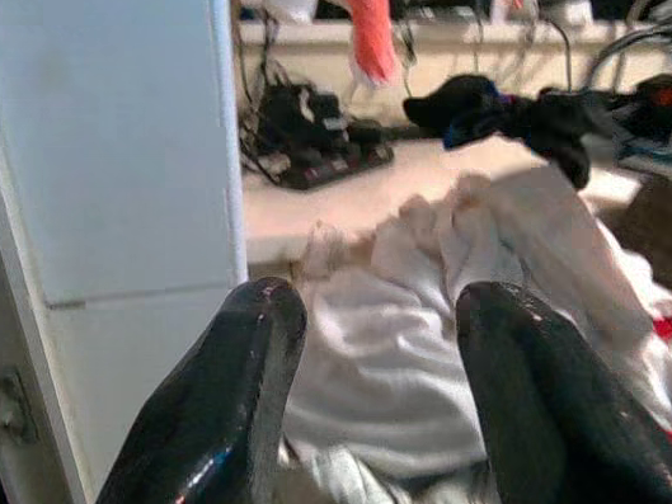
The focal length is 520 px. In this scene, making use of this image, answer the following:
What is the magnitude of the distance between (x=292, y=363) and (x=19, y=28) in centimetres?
24.7

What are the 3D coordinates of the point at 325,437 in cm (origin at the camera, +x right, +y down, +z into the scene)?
(-0.6, 11.5, 31.9)

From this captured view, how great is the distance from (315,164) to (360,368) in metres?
0.422

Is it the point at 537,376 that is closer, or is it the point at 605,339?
the point at 537,376

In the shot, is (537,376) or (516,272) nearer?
(537,376)

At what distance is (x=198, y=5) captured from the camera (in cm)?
26.5

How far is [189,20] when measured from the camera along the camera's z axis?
10.51 inches

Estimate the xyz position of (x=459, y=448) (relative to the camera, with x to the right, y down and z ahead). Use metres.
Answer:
(0.070, 0.112, 0.292)

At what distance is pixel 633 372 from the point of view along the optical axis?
32.5 cm

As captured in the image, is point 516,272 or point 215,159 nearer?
point 215,159

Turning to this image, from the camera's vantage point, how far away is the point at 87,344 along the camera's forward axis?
1.020 ft

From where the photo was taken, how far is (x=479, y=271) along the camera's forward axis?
37.1 cm

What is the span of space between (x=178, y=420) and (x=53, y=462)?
0.366 m

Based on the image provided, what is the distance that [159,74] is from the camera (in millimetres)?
273

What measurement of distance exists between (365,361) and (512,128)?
20.9 centimetres

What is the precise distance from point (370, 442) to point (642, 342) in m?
0.186

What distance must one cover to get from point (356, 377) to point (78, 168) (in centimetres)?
20.4

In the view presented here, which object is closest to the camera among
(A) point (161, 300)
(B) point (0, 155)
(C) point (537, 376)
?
(C) point (537, 376)

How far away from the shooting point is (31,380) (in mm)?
310

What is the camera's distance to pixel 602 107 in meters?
0.336

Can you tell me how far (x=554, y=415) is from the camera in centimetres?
6.3

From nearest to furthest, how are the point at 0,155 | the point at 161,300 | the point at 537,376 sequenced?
the point at 537,376 < the point at 0,155 < the point at 161,300

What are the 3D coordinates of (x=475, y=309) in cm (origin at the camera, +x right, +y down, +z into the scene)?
(2.6, 1.1, 9.4)
